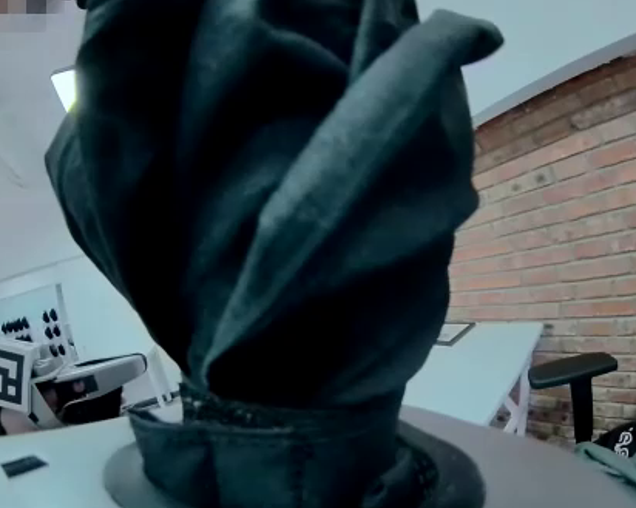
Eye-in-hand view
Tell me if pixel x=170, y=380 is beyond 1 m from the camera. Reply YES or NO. YES
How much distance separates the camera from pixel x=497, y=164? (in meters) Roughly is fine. 0.68 m
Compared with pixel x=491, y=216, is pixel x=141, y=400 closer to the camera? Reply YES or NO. NO
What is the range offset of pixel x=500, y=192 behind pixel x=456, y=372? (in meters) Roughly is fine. 0.14 m
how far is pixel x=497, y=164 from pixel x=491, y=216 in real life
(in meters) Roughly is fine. 0.18 m
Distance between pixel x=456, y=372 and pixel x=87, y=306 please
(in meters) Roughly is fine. 3.28 m
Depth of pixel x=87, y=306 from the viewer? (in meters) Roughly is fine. 1.89 m
